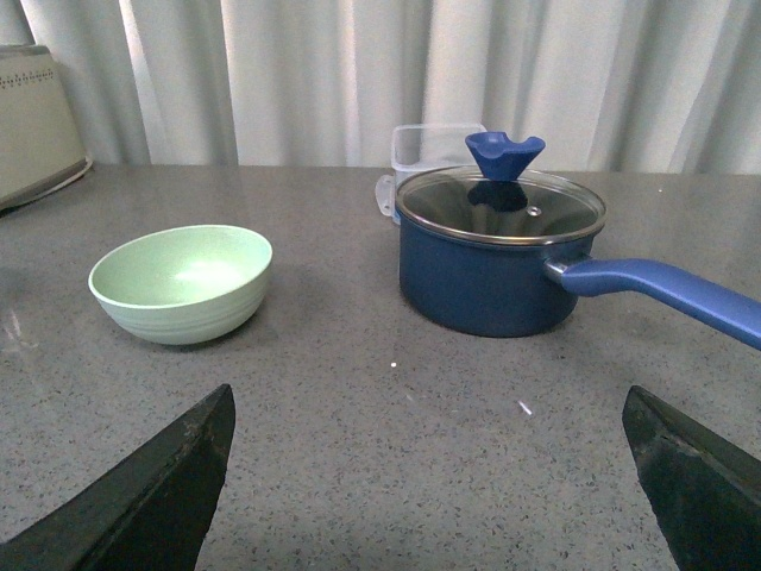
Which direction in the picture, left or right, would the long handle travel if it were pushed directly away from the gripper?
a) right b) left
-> a
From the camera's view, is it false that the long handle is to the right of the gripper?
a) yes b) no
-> b
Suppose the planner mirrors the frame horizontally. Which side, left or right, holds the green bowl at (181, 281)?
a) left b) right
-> b
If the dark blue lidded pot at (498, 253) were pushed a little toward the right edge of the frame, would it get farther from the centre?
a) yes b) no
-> a
